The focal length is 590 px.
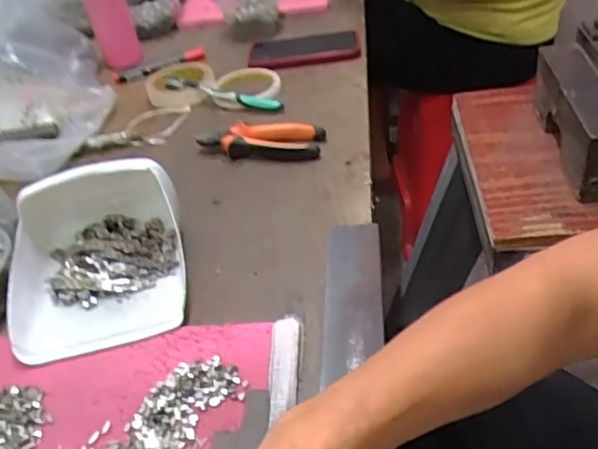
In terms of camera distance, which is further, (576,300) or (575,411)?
(575,411)

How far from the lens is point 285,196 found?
637 millimetres

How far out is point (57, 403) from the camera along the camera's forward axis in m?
0.456

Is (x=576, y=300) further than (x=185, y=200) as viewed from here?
No

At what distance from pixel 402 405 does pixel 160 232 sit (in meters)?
0.334

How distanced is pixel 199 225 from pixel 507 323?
352 millimetres

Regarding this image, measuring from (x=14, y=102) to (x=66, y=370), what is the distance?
491 mm

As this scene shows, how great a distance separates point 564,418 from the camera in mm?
547

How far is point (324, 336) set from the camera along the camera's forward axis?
0.481 metres

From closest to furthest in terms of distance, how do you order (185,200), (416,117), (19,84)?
(185,200) < (19,84) < (416,117)

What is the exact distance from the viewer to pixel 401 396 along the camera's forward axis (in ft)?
1.091

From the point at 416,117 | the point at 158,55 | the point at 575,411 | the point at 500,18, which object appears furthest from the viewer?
the point at 416,117

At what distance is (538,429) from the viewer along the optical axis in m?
0.539

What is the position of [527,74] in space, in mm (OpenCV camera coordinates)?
(521, -343, 1354)

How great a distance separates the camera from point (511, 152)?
699mm

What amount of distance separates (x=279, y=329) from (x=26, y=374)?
0.207 meters

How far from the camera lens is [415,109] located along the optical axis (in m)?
1.325

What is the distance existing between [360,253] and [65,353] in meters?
0.266

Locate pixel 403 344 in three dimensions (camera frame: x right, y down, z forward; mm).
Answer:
(64, 74, 363)

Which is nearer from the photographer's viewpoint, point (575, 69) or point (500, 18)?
point (575, 69)

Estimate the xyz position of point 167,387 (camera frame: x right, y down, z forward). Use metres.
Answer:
(-0.098, 0.122, 0.444)

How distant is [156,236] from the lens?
584mm

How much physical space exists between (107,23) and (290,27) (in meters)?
0.307
